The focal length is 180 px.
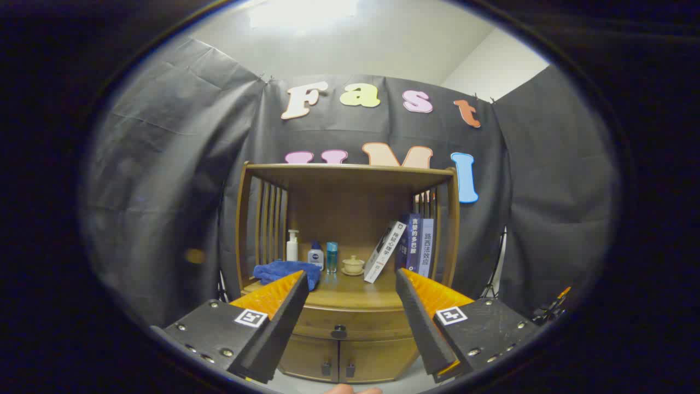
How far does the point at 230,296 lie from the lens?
2.169ft

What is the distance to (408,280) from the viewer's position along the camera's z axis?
0.399ft

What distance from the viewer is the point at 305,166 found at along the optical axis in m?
0.41

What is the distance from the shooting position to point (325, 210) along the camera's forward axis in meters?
0.74

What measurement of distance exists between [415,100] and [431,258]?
102.0 centimetres

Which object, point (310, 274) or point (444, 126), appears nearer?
point (310, 274)

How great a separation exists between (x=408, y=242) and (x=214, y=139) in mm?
958

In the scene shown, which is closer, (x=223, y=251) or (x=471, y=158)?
(x=223, y=251)

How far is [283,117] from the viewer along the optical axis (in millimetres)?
853

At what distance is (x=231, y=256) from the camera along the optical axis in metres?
0.68

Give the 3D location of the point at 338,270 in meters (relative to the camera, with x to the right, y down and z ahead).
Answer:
(-0.063, 0.301, 0.674)

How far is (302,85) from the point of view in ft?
2.93

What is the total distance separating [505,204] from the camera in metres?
0.81

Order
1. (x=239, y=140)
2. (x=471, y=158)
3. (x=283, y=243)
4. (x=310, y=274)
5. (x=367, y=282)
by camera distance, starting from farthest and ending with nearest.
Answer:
(x=471, y=158)
(x=239, y=140)
(x=283, y=243)
(x=367, y=282)
(x=310, y=274)

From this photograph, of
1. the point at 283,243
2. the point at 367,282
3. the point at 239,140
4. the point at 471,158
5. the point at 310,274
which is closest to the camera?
the point at 310,274

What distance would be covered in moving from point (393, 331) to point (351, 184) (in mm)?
534

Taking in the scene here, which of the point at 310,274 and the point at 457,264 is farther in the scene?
the point at 457,264

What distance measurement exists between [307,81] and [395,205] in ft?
3.58

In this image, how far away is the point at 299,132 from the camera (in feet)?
2.74

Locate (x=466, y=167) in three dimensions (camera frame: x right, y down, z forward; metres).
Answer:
(0.617, -0.232, 0.828)

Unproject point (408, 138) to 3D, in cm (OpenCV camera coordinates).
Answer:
(27.8, -39.0, 84.1)

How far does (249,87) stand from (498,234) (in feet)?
6.06

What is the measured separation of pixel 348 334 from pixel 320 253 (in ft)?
1.19
